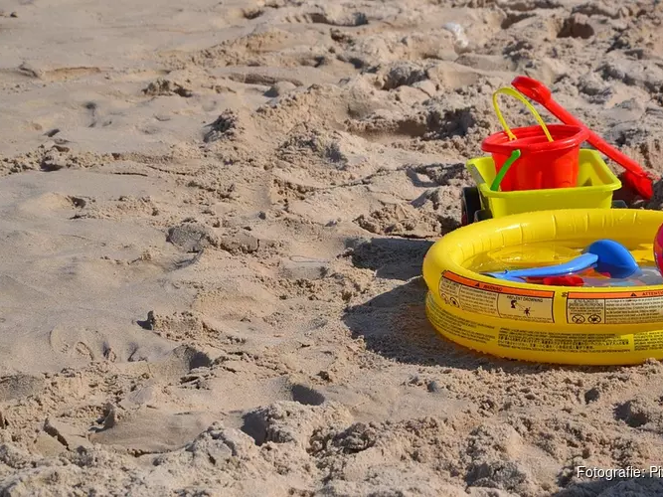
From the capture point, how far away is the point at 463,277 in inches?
116

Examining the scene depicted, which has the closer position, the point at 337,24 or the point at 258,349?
the point at 258,349

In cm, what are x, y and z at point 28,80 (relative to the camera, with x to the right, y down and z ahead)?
(-172, -95, 558)

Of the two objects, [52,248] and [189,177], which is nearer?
[52,248]

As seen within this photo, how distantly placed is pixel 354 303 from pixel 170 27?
12.1ft

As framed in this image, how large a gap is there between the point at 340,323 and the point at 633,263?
40.3 inches

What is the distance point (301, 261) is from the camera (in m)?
3.66

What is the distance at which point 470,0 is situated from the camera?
22.5 feet

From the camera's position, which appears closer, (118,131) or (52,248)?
(52,248)

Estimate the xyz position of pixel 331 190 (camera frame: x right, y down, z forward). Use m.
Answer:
(0.00, -0.25, 4.27)

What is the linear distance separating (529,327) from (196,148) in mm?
2317

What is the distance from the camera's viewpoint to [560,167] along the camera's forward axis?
12.0 ft

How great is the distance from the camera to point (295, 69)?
5.75 metres

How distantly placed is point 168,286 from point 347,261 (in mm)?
693

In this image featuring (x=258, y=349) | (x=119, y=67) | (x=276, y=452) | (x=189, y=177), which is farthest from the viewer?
(x=119, y=67)

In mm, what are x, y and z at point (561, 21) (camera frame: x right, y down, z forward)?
(1448, -1432, 6175)

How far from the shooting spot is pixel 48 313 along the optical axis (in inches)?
125

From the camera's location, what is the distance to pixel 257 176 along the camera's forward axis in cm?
440

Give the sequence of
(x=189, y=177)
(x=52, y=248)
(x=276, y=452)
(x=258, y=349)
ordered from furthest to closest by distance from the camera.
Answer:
(x=189, y=177) > (x=52, y=248) > (x=258, y=349) > (x=276, y=452)

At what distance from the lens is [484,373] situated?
9.20 ft

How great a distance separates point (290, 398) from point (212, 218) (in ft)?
4.70

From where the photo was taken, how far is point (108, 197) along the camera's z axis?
4171mm

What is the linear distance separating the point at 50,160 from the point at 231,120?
88 cm
